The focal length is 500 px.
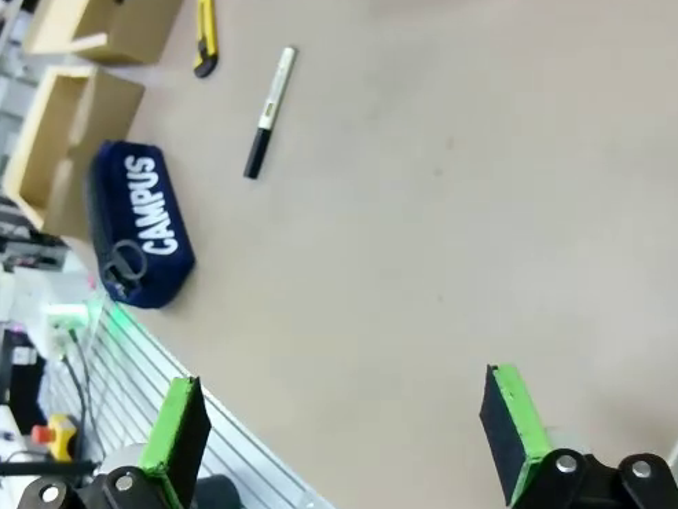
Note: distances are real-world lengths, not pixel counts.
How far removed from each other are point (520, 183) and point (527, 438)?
24.4cm

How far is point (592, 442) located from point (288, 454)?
24.5cm

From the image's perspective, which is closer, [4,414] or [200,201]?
[200,201]

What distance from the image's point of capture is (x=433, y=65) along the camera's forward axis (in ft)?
1.22

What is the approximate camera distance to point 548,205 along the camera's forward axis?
304mm

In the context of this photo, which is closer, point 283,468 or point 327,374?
point 327,374

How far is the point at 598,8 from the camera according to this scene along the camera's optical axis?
0.29 meters

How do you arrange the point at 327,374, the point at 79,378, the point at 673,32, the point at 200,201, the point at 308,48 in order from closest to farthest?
1. the point at 673,32
2. the point at 327,374
3. the point at 308,48
4. the point at 200,201
5. the point at 79,378

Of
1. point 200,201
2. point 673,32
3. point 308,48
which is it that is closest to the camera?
point 673,32

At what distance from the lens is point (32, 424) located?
2.06 metres

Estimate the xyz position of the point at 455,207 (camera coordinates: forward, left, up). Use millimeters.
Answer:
(345, -82, 33)

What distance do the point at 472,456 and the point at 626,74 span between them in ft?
0.89

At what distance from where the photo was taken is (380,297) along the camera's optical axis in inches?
14.58

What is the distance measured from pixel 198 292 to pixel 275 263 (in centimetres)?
11.2

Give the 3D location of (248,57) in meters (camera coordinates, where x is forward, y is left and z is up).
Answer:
(0.519, 0.099, 0.219)

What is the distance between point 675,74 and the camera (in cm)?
25.7

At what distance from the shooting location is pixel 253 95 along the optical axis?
0.50 meters

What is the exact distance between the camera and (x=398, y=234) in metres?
0.37

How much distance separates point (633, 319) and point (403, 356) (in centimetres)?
16.1

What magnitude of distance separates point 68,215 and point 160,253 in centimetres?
24.2

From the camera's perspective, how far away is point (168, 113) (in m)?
0.60

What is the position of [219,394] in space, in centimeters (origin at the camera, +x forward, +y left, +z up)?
(46.1, 11.5, -13.5)

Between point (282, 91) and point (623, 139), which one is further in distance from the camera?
point (282, 91)
